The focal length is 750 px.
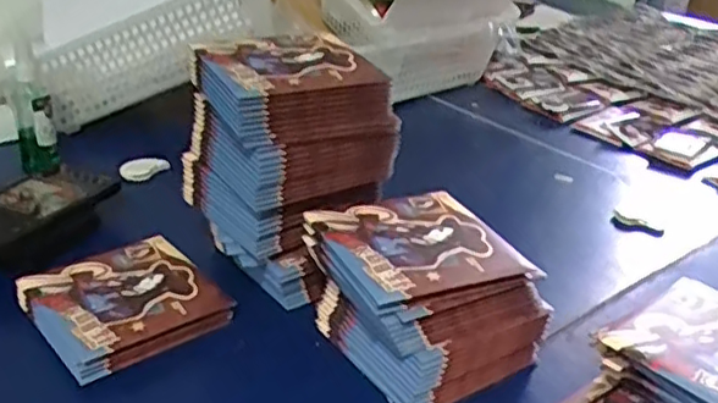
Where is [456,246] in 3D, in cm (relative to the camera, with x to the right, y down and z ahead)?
(6.5, 3.0, 50.4)

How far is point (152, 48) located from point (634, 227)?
558 millimetres

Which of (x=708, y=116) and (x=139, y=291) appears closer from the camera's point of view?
(x=139, y=291)

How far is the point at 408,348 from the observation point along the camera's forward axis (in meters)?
0.48

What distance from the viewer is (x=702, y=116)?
100.5 cm

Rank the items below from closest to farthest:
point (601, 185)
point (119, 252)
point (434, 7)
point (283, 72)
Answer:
point (283, 72) → point (119, 252) → point (601, 185) → point (434, 7)

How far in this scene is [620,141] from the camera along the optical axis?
95.2 centimetres

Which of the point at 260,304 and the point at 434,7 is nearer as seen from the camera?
the point at 260,304

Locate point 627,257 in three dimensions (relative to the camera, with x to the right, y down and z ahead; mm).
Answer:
(261, 54, 728)

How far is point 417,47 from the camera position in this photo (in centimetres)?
98.1

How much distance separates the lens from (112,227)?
2.354 ft

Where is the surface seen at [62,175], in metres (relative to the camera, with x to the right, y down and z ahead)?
(-0.336, -0.030, 0.850)

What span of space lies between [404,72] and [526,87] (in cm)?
21.1

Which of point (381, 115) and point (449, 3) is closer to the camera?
point (381, 115)

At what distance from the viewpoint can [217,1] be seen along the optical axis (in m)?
0.82

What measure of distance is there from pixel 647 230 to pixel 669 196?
0.09m

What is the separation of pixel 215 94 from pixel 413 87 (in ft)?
1.75

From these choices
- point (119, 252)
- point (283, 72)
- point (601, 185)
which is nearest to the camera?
point (283, 72)

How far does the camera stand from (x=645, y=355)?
0.48m

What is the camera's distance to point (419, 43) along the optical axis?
0.98 m

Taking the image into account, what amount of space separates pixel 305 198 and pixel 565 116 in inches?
22.70

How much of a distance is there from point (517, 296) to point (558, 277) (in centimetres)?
21.0

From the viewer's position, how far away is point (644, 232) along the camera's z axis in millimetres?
753
